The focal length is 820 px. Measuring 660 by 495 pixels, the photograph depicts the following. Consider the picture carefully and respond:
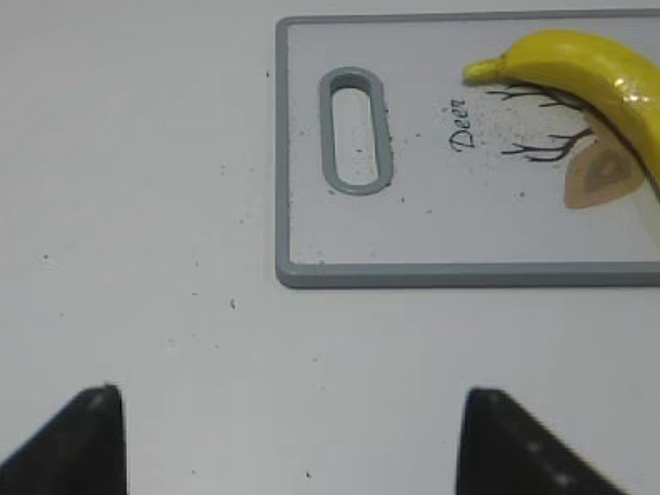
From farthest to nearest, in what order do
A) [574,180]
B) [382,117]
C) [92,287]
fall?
[382,117] → [574,180] → [92,287]

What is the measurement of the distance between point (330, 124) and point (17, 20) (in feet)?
0.81

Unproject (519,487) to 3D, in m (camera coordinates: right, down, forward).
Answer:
(0.025, 0.032, 0.112)

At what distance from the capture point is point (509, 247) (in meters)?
0.43

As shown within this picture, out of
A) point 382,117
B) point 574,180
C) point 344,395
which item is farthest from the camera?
point 382,117

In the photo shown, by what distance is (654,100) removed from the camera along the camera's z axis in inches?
18.21

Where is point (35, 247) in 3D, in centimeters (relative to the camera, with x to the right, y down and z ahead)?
(-16.0, 0.0, 43.6)

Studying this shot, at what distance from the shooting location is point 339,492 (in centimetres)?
35.6

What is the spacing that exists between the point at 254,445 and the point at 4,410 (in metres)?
0.12

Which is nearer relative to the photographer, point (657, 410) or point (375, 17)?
point (657, 410)

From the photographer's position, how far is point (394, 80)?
0.52 metres

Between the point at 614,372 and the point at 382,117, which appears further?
the point at 382,117

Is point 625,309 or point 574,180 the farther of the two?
point 574,180

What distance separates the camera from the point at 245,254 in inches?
17.21

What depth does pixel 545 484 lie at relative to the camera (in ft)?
0.34

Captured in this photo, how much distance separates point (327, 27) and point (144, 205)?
191mm

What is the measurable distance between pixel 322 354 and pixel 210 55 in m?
0.24

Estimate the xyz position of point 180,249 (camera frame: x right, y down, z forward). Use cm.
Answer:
(-8.1, 0.1, 43.7)

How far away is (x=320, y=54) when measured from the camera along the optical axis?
53.8 cm

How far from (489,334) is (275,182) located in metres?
0.15

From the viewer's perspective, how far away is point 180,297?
418 millimetres

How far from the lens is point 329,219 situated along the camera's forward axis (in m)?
0.45

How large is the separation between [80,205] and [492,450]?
0.38 metres
